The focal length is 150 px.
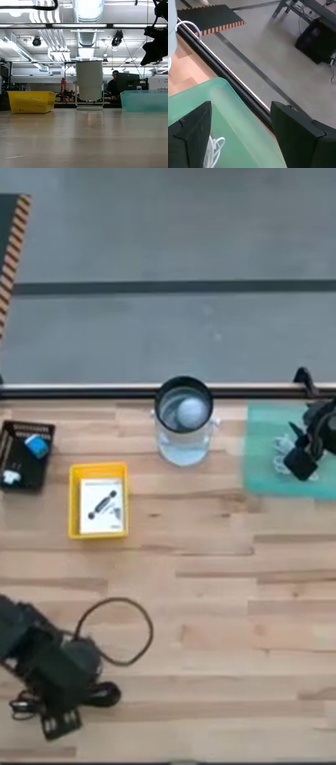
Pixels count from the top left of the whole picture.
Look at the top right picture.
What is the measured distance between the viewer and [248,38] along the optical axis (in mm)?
2192

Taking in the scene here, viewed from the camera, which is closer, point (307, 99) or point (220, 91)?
point (220, 91)

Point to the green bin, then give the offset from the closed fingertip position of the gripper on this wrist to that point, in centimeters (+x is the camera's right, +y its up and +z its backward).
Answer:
(235, 100), offset (-2.3, -1.2, -15.3)

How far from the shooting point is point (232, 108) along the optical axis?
0.280 metres

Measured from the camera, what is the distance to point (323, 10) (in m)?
2.355

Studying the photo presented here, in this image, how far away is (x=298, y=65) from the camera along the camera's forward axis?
2.344m

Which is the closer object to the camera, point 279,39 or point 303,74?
point 303,74

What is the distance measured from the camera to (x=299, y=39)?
98.99 inches

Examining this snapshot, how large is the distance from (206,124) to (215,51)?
1.742m

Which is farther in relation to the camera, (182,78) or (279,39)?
(279,39)

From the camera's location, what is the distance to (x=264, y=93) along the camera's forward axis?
1.722 metres

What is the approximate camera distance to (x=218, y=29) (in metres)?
1.934

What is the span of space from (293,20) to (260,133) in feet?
10.717

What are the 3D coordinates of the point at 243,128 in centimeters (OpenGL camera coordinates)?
(-1.7, -8.2, -28.0)

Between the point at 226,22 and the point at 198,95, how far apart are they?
202.5 cm

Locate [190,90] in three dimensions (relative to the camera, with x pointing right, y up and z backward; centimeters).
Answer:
(-9.7, -1.0, -22.9)

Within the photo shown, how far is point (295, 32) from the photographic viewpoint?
2.883 m

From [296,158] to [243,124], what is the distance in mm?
208
